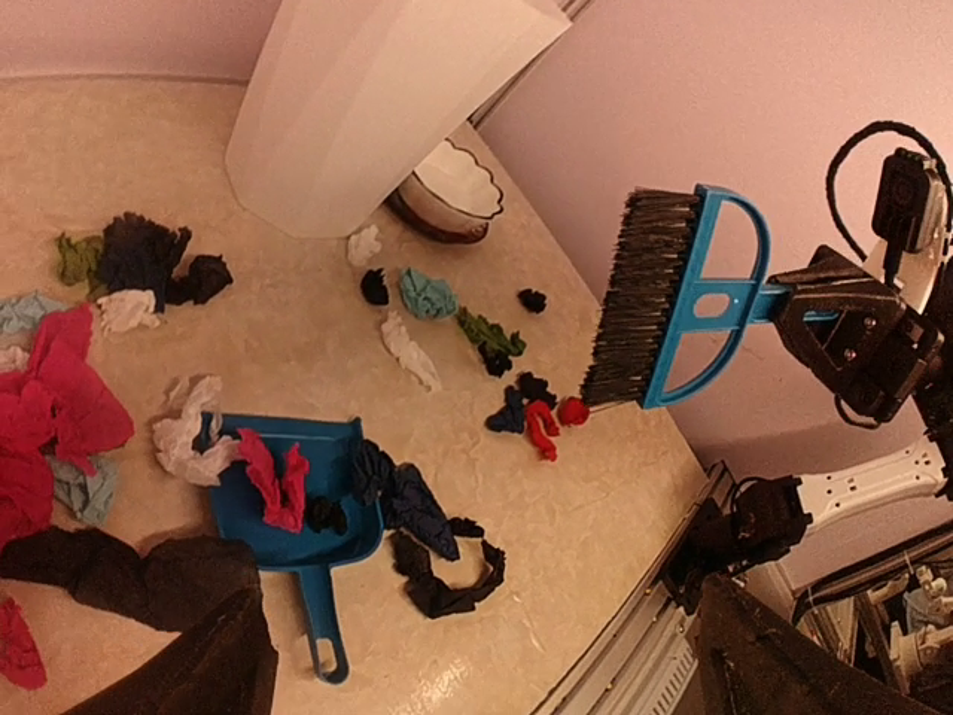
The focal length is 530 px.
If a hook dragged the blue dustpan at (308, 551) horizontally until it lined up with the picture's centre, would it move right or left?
right

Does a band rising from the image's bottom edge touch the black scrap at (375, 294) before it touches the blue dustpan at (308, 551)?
no

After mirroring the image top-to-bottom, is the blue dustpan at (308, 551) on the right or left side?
left

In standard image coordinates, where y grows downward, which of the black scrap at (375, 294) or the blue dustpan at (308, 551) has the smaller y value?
the black scrap

